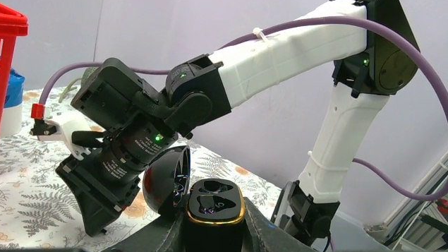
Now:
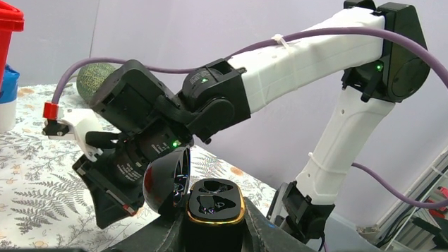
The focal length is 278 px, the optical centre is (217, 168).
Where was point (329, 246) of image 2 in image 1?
[336, 245]
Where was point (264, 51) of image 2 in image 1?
moved
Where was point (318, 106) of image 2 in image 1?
[323, 104]
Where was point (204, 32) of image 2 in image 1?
[207, 32]
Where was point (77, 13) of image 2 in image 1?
[80, 16]
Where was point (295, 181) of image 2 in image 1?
[297, 180]
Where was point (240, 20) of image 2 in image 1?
[242, 19]
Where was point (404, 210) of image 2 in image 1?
[412, 208]
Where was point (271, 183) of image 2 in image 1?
[276, 182]
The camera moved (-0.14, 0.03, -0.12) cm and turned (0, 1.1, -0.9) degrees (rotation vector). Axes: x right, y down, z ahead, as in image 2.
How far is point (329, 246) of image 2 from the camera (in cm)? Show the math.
Same point in image 1: (336, 245)
Lens distortion: small
With the camera's turn undone = (336, 245) rotated by (0, -1.1, 0.9) degrees = (329, 246)
Shift in x = 329 - 329 = 0 px, too small to triangulate
Estimated depth ≈ 65.3 cm
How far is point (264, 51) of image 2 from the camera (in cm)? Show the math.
Same point in image 1: it moved, so can't triangulate
Estimated depth ≈ 32.1 cm
